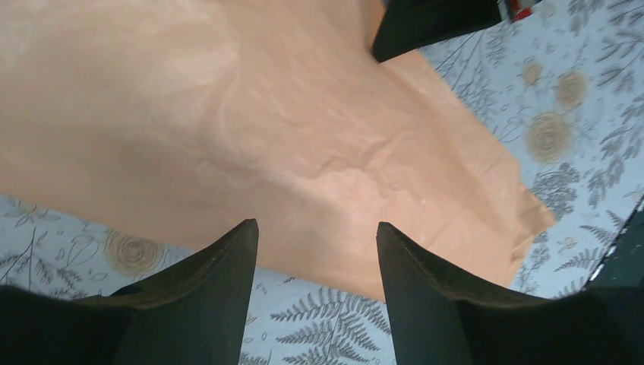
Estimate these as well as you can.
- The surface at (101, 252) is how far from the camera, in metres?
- 0.221 m.
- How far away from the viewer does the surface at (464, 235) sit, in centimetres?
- Its depth is about 22.8 cm.
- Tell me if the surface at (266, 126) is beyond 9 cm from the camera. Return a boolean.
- true
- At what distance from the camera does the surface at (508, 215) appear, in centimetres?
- Estimated at 24.5 cm.
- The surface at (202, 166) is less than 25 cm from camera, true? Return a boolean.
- true
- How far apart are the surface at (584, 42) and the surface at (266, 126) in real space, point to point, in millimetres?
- ~261 mm
